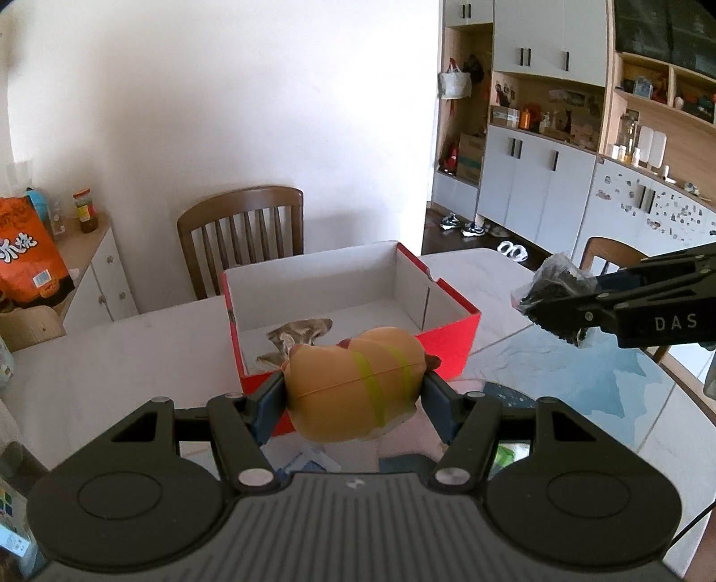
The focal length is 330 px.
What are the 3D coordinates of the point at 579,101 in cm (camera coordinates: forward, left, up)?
(176.9, -169.3, 148.2)

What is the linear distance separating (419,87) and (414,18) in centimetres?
31.1

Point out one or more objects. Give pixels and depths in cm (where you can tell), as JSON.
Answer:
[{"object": "tan toy hot dog", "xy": [358, 385], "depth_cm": 12.2}, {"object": "wooden chair", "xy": [242, 233], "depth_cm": 112.9}, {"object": "red box", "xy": [443, 340], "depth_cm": 37.1}, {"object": "crumpled wrapper", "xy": [296, 336]}, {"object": "table", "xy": [90, 349], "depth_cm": 43.5}]

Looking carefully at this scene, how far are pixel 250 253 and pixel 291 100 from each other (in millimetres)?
569

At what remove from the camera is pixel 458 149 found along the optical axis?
272.5 cm

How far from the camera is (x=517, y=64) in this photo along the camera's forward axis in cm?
182.2

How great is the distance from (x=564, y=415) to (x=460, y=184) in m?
3.070

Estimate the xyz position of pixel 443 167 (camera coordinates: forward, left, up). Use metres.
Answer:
(2.953, -0.847, 1.254)

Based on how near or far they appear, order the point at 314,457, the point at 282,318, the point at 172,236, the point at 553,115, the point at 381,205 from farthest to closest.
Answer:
the point at 553,115, the point at 381,205, the point at 172,236, the point at 282,318, the point at 314,457

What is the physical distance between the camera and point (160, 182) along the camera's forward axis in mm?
937

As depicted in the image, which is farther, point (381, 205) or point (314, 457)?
point (381, 205)

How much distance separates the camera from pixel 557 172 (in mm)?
1888

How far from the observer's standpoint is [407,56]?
41.43 inches

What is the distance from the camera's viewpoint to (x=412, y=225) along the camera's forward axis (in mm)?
1517

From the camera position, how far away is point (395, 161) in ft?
4.262

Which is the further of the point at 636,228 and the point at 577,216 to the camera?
the point at 577,216

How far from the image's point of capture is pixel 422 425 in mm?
373

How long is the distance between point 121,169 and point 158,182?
0.147 metres
